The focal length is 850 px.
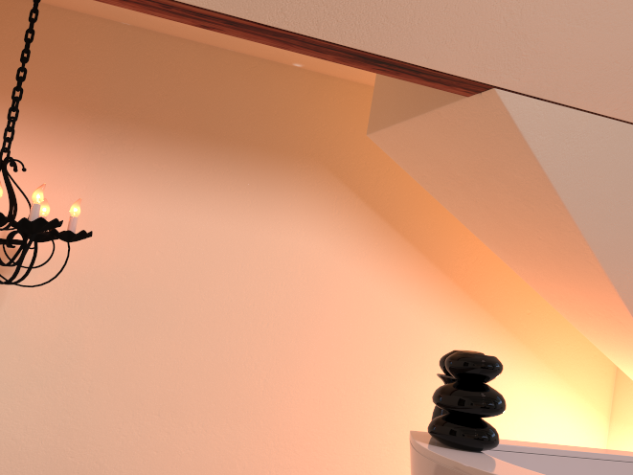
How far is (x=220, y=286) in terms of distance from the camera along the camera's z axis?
3328 mm

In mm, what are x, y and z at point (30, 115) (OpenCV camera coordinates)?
(-1048, -446, 3109)

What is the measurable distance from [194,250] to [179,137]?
44 cm

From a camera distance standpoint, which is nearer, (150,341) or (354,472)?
(150,341)

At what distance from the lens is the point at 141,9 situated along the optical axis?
2.04 meters

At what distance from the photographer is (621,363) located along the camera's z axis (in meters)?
3.29

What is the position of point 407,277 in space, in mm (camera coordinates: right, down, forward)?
(389, 171, 3633)

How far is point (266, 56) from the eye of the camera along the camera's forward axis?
343cm

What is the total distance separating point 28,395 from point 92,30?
4.53ft

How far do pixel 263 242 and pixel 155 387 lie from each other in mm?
707

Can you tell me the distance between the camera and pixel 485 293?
377 cm

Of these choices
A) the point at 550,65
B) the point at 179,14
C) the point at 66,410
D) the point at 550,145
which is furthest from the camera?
the point at 66,410

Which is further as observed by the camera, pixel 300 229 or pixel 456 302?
pixel 456 302

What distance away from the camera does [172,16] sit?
2058mm

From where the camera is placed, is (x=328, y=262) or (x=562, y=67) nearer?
(x=562, y=67)

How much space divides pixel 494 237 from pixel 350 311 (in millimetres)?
760

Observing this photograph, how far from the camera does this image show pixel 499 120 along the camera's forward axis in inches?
93.4

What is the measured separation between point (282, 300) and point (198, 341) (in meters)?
0.38

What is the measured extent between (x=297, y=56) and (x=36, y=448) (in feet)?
5.87

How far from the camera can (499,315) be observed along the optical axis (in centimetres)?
380

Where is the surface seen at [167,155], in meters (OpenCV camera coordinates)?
(-0.58, -0.32, 3.28)

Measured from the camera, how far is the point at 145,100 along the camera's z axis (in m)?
3.27

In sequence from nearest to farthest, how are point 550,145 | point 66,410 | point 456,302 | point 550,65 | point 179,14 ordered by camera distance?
point 179,14
point 550,65
point 550,145
point 66,410
point 456,302
